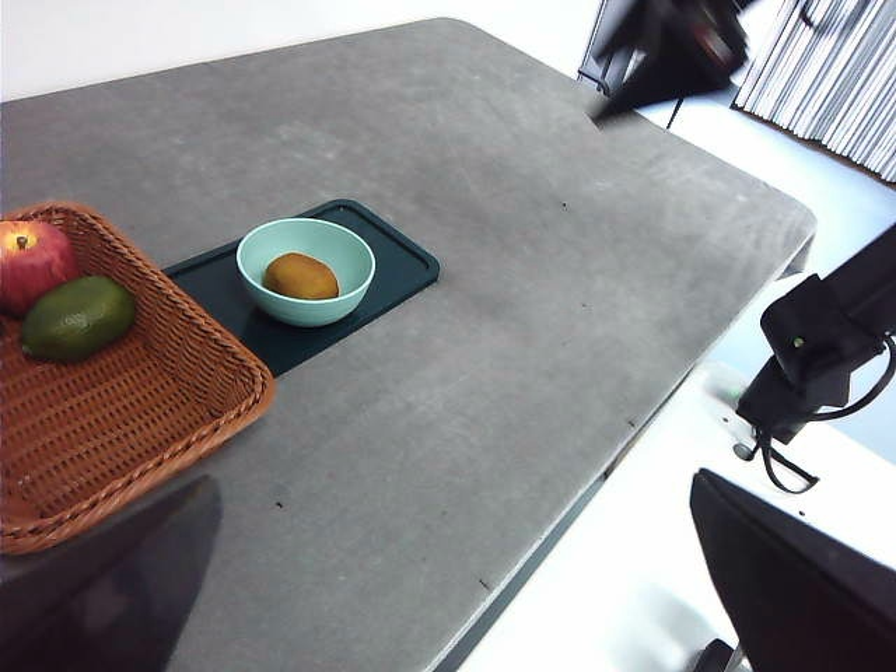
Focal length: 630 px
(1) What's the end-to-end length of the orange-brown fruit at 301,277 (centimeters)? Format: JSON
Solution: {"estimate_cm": 6.8}
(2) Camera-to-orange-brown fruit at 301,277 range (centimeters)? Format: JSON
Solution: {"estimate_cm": 57.0}
